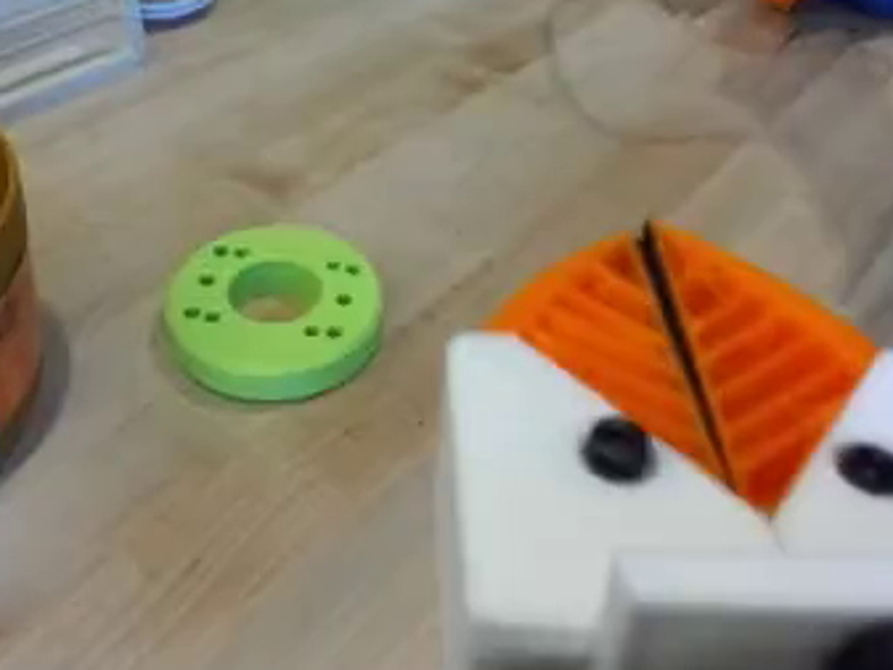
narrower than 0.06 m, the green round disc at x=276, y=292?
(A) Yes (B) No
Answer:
B
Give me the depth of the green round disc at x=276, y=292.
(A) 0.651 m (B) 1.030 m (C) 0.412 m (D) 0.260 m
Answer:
C
